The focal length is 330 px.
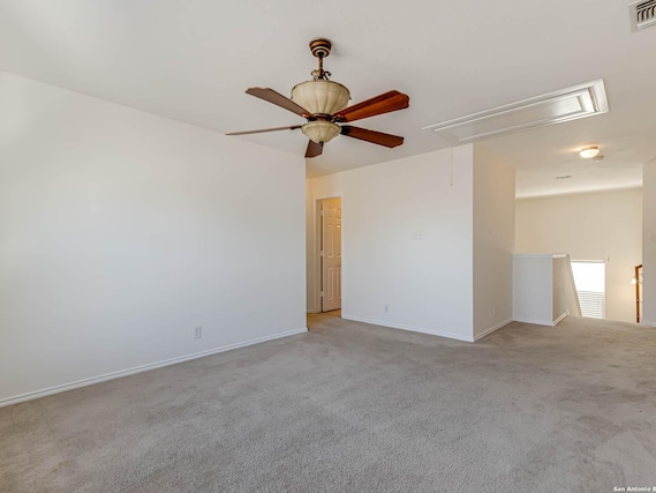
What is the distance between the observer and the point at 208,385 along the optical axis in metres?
3.04

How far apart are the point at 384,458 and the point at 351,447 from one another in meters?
0.22

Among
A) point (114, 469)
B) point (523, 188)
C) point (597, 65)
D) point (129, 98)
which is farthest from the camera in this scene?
point (523, 188)

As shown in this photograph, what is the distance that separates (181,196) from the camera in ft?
12.1

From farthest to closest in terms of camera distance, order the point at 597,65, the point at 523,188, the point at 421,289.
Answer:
the point at 523,188
the point at 421,289
the point at 597,65

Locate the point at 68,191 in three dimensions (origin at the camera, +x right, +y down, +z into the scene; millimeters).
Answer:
(-2253, -482, 3014)

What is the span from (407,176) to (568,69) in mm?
2568

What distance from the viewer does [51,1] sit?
1.95m

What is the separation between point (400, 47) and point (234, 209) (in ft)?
8.75

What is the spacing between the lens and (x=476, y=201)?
431 centimetres

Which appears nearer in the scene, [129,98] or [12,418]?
[12,418]

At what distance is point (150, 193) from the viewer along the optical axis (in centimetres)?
347

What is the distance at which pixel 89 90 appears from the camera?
9.80 feet

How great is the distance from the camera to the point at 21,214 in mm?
2802

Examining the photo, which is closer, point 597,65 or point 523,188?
point 597,65

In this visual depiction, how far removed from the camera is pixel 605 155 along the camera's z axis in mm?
4610

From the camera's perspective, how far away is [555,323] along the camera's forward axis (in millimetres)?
5016

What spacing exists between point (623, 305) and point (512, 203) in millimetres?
4866

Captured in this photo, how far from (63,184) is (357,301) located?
13.4 feet

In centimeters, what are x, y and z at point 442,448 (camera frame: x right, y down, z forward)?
(70, 122, 198)

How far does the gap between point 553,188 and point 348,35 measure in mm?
7082

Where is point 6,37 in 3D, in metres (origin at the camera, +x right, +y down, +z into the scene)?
(-2.12, -1.38, 2.30)

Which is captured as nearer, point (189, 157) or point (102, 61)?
point (102, 61)
